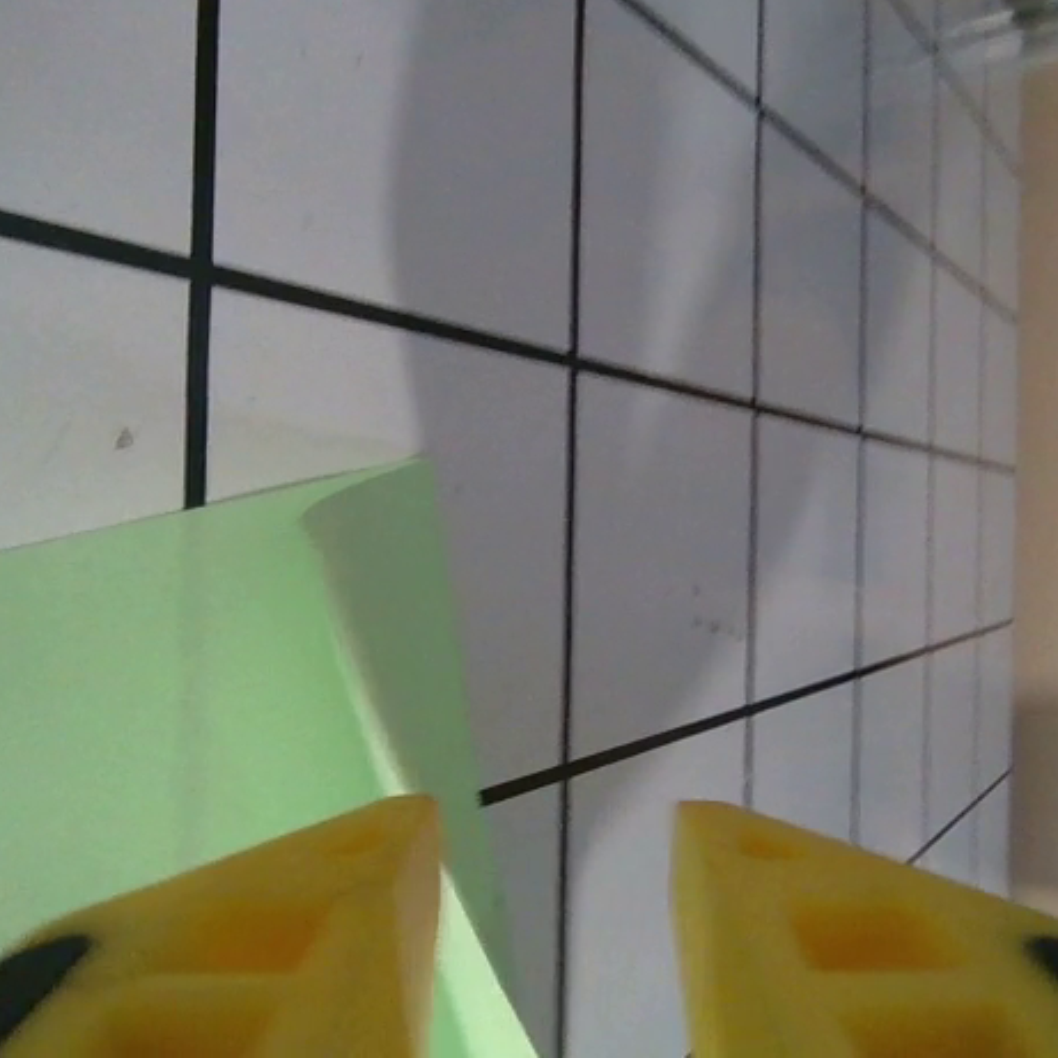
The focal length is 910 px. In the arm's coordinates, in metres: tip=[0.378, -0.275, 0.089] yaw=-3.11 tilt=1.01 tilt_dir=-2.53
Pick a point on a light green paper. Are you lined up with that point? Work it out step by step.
Light green paper: at (138, 701)
Going straight down, the gripper lands at: (159, 740)
Error right in the image ~ -0.003 m
Error up in the image ~ 0.007 m
Image right, in the arm's axes = (cos(yaw), sin(yaw)) = (cos(-3.11), sin(-3.11)) = (-1.000, -0.032)
Image up, in the arm's axes = (-sin(yaw), cos(yaw)) = (0.032, -1.000)
Move = error right * image right + error up * image up = -0.003 * (-1.000, -0.032) + 0.007 * (0.032, -1.000) = (0.003, -0.007) m
Target = tip + move = (0.378, -0.275) + (0.003, -0.007) = (0.381, -0.282) m
Length of the move = sqrt(0.003**2 + (-0.007)**2) = 0.008 m
Lined up (within 0.02 m)? 0.008 < 0.02, so yes
